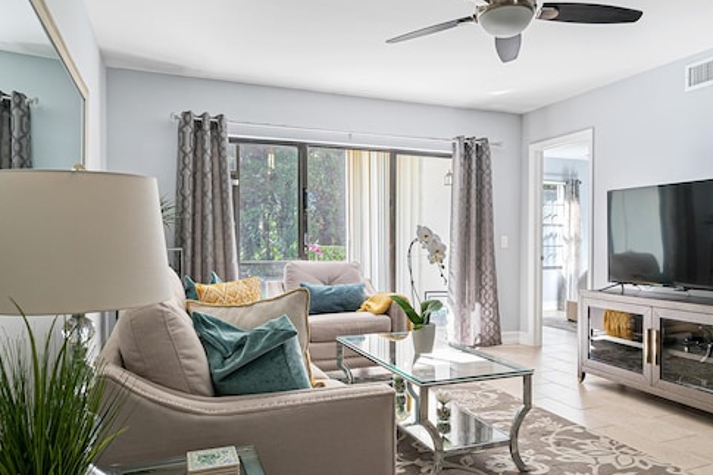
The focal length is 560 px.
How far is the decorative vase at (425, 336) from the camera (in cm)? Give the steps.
Endpoints: (423, 324), (423, 354)
Actual size: about 17.2 cm
Size in the image = 354 - 324 = 30 px
Distance = focal length * actual size / size in the image = 560 * 17.2 / 30 = 321.1 cm
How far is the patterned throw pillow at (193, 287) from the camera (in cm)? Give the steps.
Endpoints: (182, 285), (221, 281)
Actual size: about 27.3 cm
Size in the image = sqrt((221 - 182)^2 + (285 - 281)^2) = 39 px
Distance = focal length * actual size / size in the image = 560 * 27.3 / 39 = 392.0 cm
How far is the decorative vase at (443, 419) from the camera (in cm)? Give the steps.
Endpoints: (443, 402), (443, 434)
Actual size: about 17.2 cm
Size in the image = 434 - 402 = 32 px
Distance = focal length * actual size / size in the image = 560 * 17.2 / 32 = 301.0 cm
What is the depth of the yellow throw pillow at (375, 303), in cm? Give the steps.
Endpoints: (362, 303), (392, 303)
Actual size: about 25.4 cm
Size in the image = 392 - 362 = 30 px
Distance = focal length * actual size / size in the image = 560 * 25.4 / 30 = 474.1 cm
